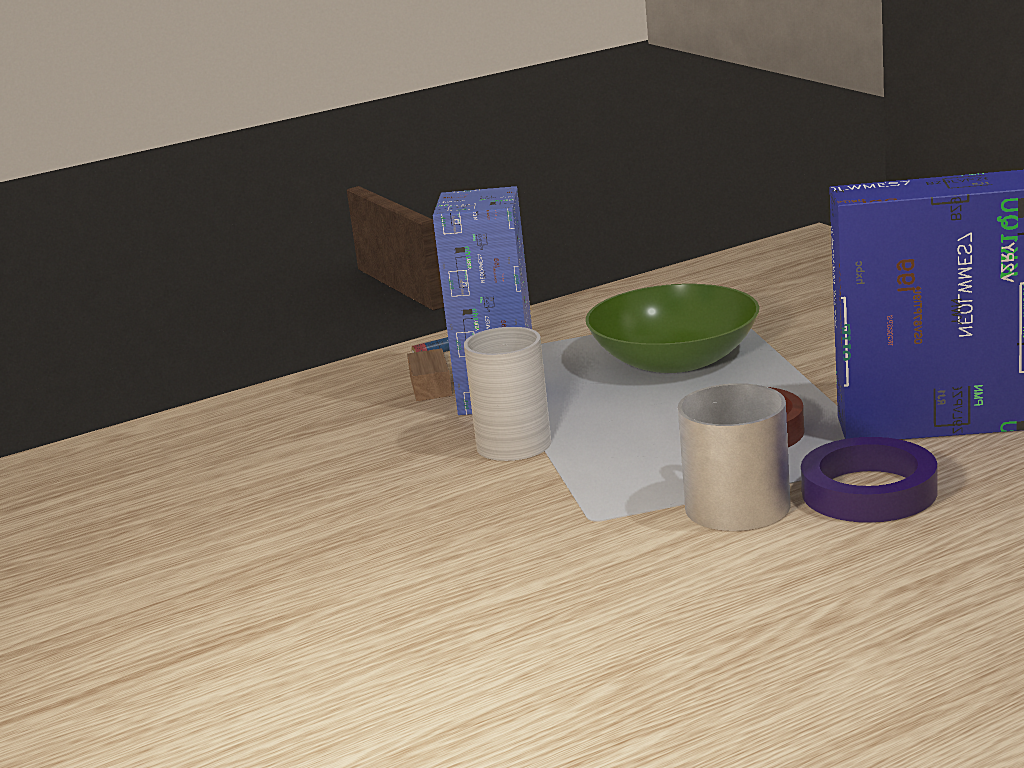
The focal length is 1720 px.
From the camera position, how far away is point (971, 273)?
4.544 ft

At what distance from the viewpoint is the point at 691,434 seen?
1311mm

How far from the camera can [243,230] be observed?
15.971 ft

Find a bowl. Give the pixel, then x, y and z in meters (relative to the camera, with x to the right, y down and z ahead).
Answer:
(673, 324), at (0.162, -0.060, 1.716)

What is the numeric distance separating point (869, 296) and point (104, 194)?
434.9 cm

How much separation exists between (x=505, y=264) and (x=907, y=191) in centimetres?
36.1

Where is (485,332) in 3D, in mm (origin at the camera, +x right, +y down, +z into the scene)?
(-23, -45, 1506)

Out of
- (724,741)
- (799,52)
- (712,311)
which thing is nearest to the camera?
(724,741)

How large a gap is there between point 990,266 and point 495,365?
41.4 cm

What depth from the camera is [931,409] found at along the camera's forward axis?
143.2 cm

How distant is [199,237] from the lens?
4.849 metres

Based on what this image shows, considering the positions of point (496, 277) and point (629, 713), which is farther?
point (496, 277)

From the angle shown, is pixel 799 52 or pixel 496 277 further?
pixel 799 52

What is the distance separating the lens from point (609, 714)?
110.9 centimetres

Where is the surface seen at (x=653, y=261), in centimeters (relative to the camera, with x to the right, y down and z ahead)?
(34.9, -30.2, 423.0)

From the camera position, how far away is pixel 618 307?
5.611 feet

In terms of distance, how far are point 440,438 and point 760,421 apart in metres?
0.361

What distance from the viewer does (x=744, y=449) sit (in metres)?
1.297
